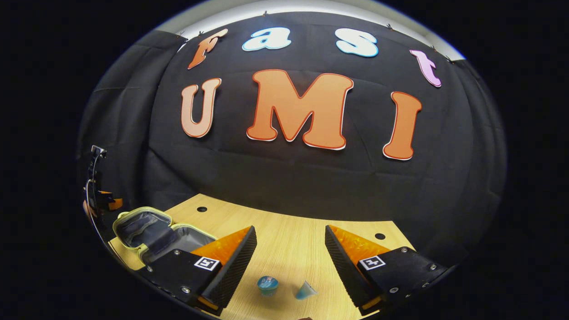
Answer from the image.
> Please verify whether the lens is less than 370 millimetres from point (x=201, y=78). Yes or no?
No.
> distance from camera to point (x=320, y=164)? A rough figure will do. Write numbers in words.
Five hundred twenty-two millimetres.
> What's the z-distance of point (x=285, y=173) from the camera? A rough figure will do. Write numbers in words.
Five hundred sixty-five millimetres.
